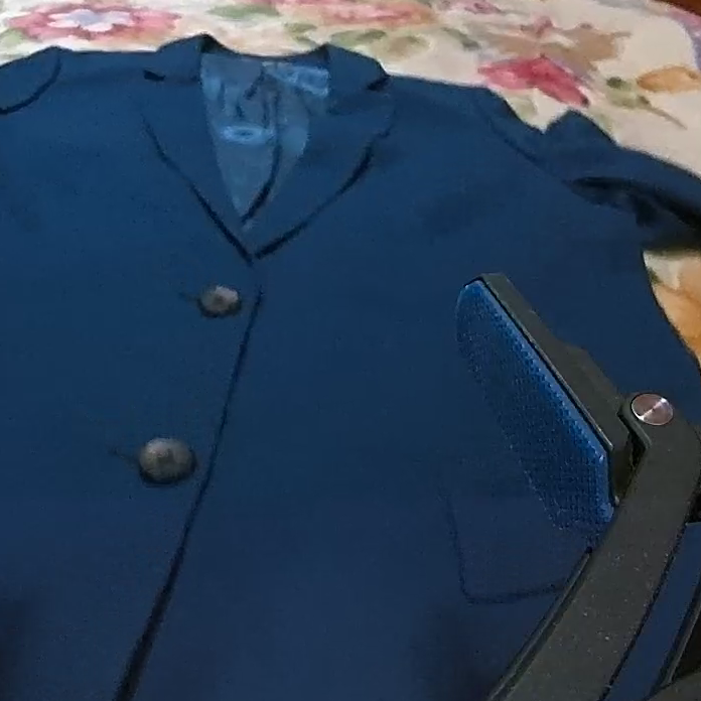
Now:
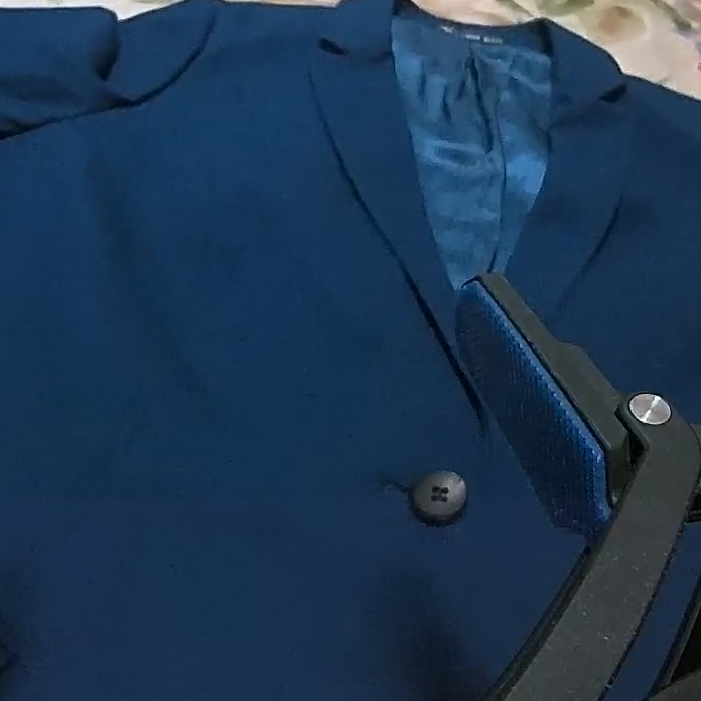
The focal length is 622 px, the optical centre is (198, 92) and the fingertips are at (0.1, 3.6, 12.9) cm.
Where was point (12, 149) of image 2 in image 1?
out of view
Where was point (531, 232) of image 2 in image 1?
[297, 171]
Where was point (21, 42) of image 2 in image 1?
out of view
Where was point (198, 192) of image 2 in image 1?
[52, 157]
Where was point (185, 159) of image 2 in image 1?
[43, 140]
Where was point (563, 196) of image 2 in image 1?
[325, 149]
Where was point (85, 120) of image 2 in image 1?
out of view
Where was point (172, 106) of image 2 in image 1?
[34, 112]
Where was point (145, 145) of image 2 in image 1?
[16, 136]
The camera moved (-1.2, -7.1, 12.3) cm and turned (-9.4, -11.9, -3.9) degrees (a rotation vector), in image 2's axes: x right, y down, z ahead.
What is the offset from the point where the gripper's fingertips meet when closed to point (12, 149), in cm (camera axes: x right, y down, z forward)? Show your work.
Same point in image 1: out of view, so can't triangulate
Depth by eye ≈ 28.7 cm
Right of the camera ≈ -8.9 cm
Down from the camera ≈ 2.7 cm
From the fingertips = (right, down, depth) − fingertips = (-8.9, 2.7, 28.7) − (0.1, 3.6, 12.9) = (-9.0, -0.9, 15.8) cm
If I closed now, would that point be between the fingertips? no
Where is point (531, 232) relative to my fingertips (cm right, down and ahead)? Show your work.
Same point in image 1: (297, 171)
Lens distortion: too large to triangulate
Depth by eye ≈ 25.5 cm
Right of the camera ≈ 15.5 cm
Down from the camera ≈ 6.5 cm
From the fingertips = (right, down, depth) − fingertips = (15.5, 6.5, 25.5) − (0.1, 3.6, 12.9) = (15.4, 2.9, 12.6) cm
If I closed now, would that point be between the fingertips? no
